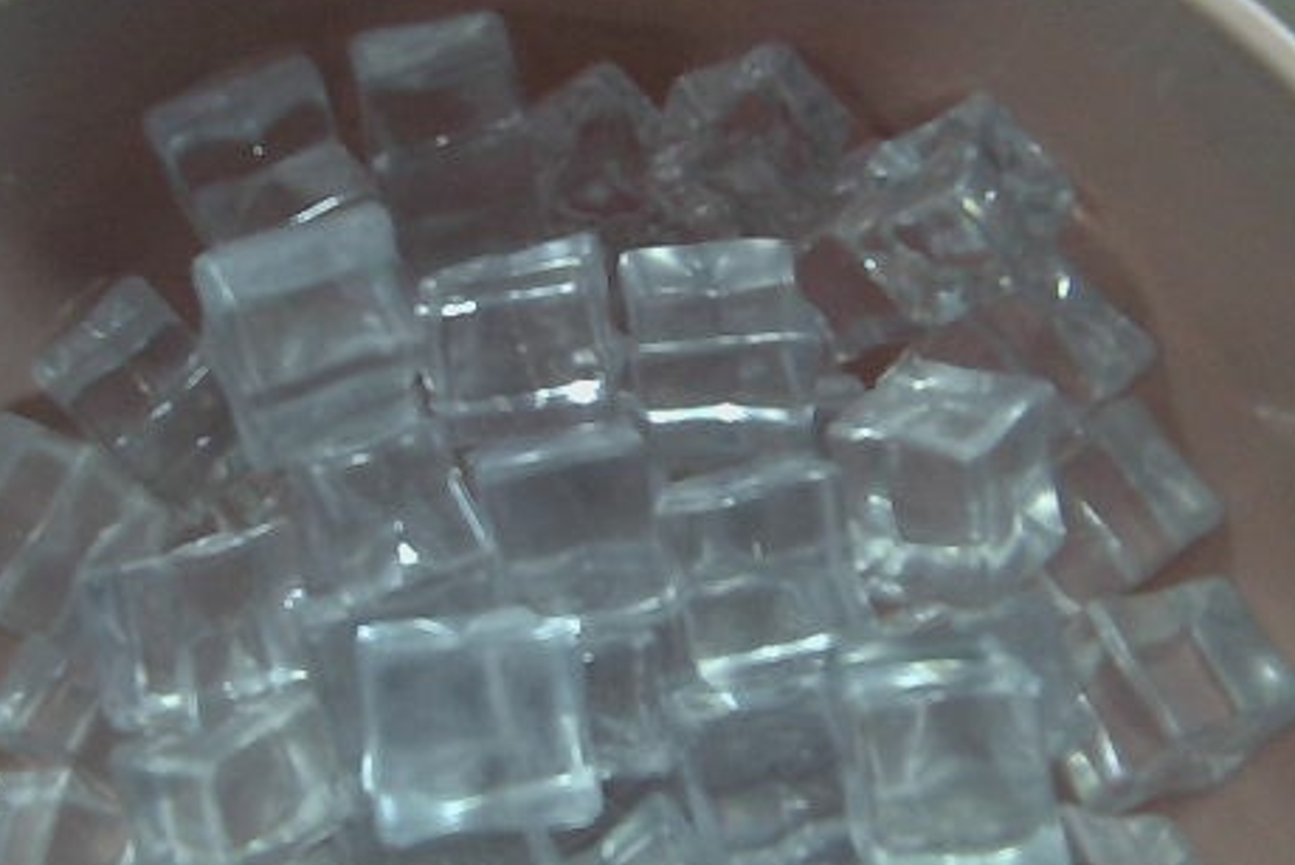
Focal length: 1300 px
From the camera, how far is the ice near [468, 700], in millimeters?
135
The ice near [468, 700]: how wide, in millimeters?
22
